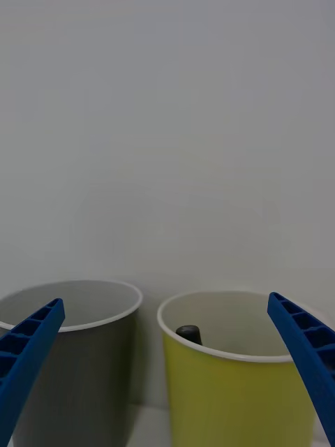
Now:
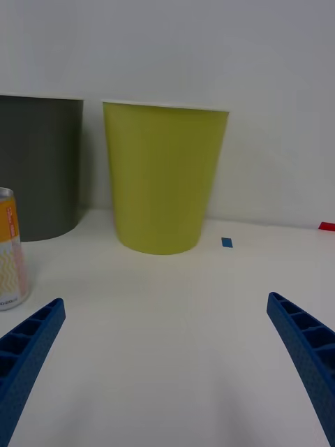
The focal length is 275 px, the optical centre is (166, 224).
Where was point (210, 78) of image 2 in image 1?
[288, 266]
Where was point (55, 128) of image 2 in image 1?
[104, 354]
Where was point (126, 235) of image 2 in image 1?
out of view
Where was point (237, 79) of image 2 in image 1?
[323, 266]
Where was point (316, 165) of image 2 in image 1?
out of view
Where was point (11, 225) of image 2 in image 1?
out of view
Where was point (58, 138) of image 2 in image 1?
[108, 362]
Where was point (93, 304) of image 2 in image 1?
out of view
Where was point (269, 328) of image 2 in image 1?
out of view
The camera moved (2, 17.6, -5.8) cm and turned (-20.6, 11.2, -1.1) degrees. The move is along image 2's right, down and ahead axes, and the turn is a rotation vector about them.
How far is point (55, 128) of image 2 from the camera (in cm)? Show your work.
Same point in image 1: (104, 354)
Lens distortion: small
With the camera's turn undone = (104, 354) rotated by (20.6, -11.2, 1.1) degrees = (51, 249)
Shift in y = 249 - 128 = 121 px
Pixels from centre = 249 - 224 = 25 px
Depth = (focal length * move down - pixels from centre * move ahead) / shift = (275 * 17.6 - 25 * (-5.8)) / 121 = (4840 - (-145)) / 121 = 4985 / 121 = 41.2 cm
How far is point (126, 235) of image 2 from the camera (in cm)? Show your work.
Same point in image 1: out of view, so can't triangulate
Depth by eye ≈ 46.5 cm
